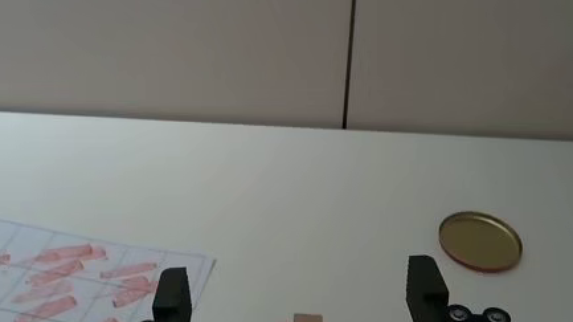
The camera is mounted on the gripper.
<question>Does a 3 centimetres opening suffice to grasp the brass-coloured disc across its width? Reply YES or NO.</question>
<answer>NO</answer>
<question>How far from the camera would you say the brass-coloured disc is?</question>
<answer>43.3 centimetres</answer>
